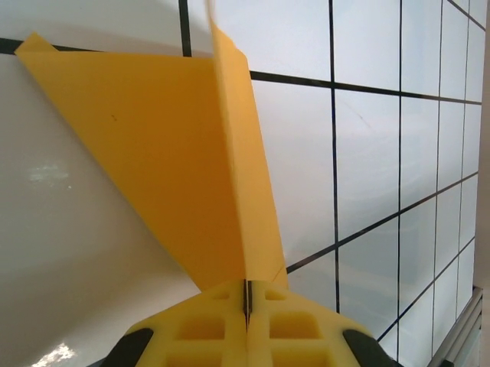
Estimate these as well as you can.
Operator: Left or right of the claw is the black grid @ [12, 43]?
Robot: Confirmed: left.
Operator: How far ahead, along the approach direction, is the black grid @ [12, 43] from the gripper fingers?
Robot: Around 1.9 cm to go.
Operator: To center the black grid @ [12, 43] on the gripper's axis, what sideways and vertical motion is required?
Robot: Move 6.3 cm left and 7.1 cm up.
